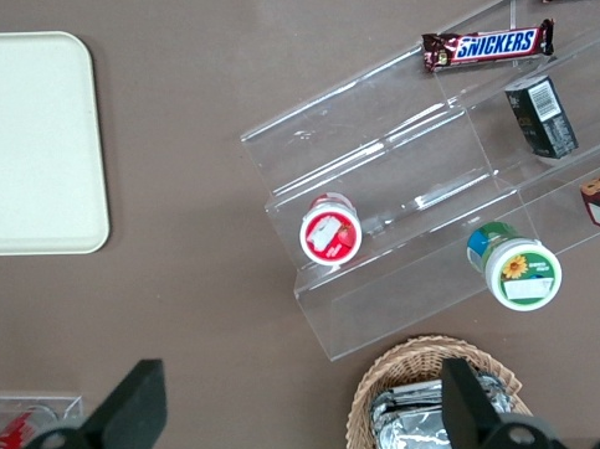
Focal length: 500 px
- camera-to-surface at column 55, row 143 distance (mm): 591
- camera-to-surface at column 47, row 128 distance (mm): 588
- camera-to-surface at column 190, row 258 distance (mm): 608
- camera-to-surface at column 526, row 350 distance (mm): 600
